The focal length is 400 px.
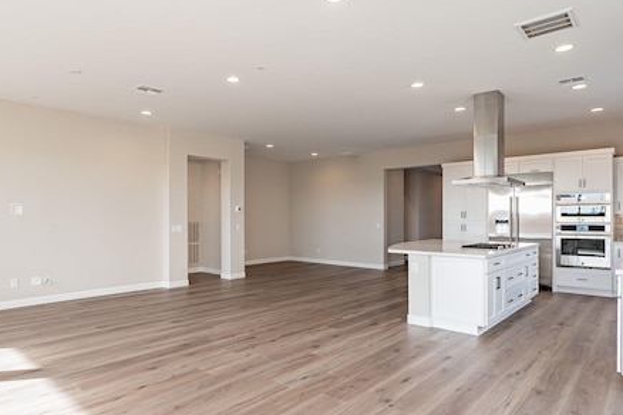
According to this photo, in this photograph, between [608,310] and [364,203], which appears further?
[364,203]

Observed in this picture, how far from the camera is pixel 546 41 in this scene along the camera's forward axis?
3930mm

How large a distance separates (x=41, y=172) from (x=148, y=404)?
465 centimetres

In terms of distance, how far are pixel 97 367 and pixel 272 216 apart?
26.6ft

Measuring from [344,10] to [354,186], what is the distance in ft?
24.8

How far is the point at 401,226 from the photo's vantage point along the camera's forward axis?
1093 centimetres

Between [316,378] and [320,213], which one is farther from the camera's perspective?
[320,213]

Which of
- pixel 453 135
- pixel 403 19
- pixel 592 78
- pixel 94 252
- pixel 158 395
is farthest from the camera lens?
pixel 453 135

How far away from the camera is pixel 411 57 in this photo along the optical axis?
4239 mm

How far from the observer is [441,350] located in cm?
402

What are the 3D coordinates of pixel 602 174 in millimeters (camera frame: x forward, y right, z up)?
(6676, 4578, 520)

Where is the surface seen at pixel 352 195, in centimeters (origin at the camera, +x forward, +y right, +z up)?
(1075, 104, 31)

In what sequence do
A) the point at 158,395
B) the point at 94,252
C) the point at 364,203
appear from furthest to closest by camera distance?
the point at 364,203, the point at 94,252, the point at 158,395

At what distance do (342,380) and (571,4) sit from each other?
3440 mm

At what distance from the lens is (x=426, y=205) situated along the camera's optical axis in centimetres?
1216

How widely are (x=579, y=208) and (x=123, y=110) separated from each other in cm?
750

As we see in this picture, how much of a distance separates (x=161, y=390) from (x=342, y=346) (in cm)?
183

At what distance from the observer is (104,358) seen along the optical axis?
358cm

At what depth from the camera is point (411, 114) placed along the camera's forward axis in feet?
21.6

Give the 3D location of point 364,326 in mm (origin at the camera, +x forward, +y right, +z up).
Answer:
(4852, 628, -1441)

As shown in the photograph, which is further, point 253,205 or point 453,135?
point 253,205

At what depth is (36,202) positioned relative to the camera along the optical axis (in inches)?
225

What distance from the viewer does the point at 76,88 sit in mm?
4976
